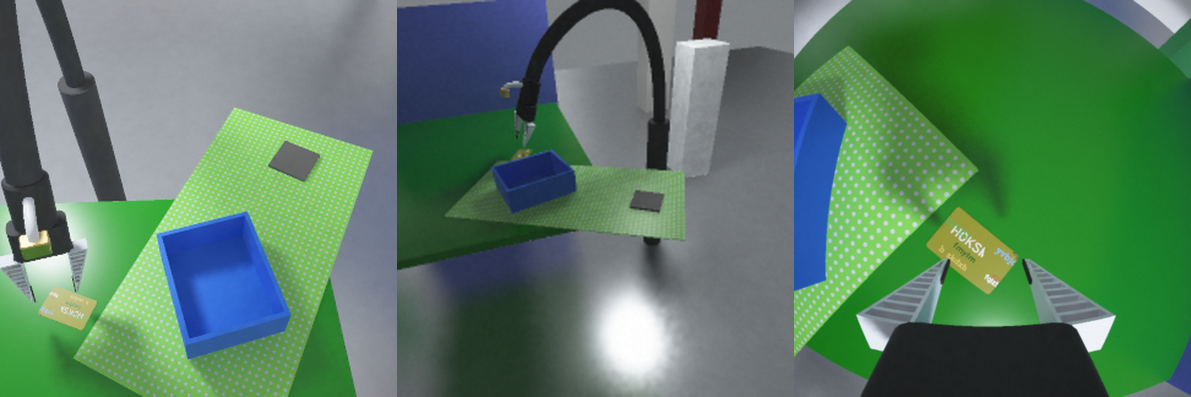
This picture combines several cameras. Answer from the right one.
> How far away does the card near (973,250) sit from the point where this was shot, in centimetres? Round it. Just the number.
21
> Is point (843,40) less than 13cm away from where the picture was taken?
No
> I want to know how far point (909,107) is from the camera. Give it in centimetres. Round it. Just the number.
22
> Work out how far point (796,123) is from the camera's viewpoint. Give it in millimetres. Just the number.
170
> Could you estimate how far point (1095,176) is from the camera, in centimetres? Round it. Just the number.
25
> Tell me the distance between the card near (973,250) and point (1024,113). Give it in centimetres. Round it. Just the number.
18
